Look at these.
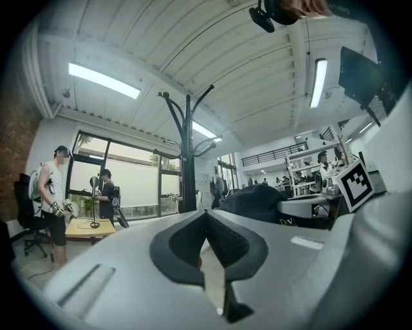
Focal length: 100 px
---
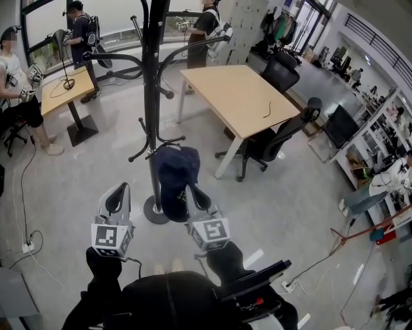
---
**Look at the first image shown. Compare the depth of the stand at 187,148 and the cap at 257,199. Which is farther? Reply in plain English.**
The stand is the farther one.

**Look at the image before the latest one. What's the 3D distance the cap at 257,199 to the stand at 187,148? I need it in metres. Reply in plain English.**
It comes to 0.30 m.

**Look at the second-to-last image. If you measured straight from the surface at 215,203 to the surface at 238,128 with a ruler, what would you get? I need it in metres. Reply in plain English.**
I get 3.20 m.

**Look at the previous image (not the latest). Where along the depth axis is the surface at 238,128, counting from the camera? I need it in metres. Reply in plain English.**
2.72 m or so.

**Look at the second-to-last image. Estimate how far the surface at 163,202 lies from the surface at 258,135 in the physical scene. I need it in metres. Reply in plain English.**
Estimated: 3.96 m.

